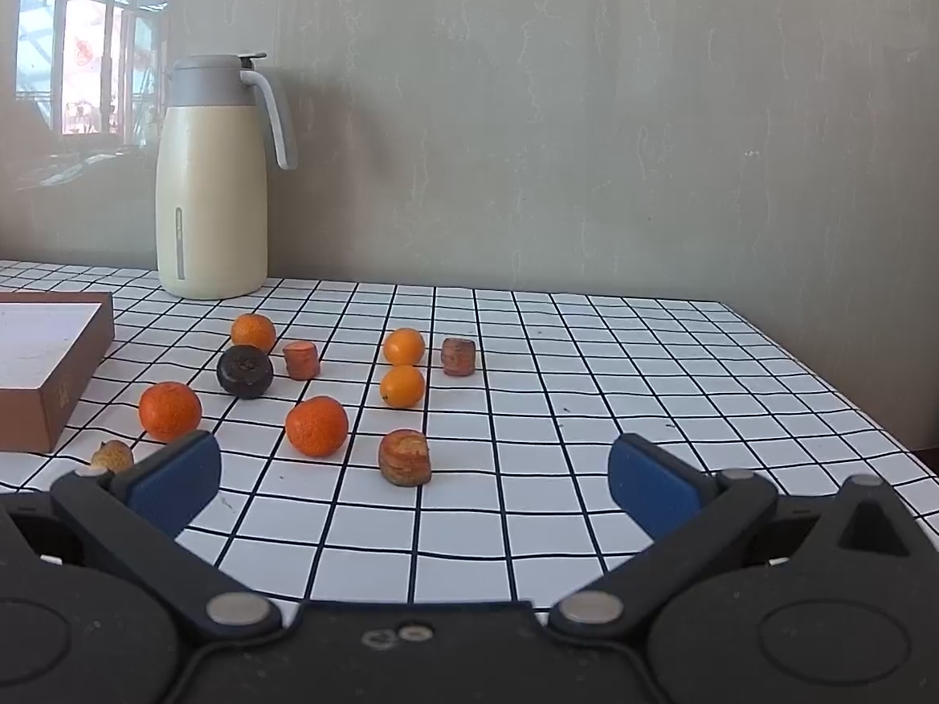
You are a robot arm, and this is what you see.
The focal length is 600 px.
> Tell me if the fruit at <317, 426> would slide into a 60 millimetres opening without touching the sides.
yes
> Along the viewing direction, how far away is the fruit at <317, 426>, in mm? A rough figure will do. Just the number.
353
